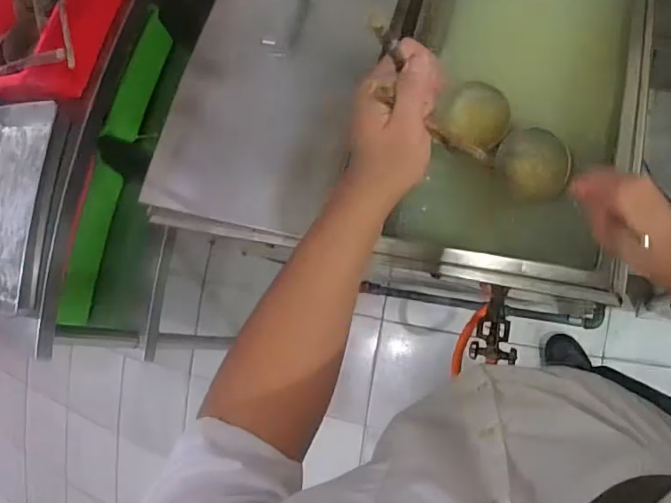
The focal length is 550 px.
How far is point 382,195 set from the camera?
0.399 metres

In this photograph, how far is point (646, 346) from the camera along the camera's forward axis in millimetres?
1153

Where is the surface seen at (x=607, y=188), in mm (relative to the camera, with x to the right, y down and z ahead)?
(244, -58, 448)

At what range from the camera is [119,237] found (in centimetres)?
114.1

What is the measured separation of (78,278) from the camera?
111.4 centimetres

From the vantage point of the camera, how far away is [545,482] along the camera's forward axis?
260 millimetres

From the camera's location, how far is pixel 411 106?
1.262 feet

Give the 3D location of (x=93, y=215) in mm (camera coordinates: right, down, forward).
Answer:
(-532, -73, 1099)

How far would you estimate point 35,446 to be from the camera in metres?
1.830

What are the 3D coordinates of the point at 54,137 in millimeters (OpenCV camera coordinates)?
(-506, -189, 853)

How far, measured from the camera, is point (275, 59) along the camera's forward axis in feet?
2.386

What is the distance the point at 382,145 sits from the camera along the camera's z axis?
389mm
